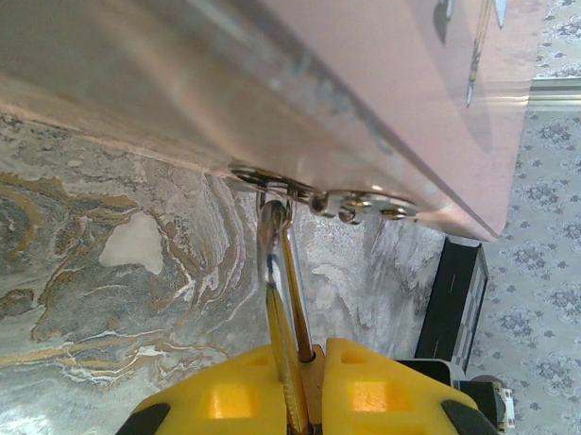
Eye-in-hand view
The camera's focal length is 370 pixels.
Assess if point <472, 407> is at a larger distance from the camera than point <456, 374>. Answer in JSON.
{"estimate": false}
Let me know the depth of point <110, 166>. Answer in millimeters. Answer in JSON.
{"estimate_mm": 99}
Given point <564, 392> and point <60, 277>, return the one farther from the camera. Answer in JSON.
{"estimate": "point <564, 392>"}
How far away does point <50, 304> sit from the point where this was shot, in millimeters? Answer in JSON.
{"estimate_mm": 93}
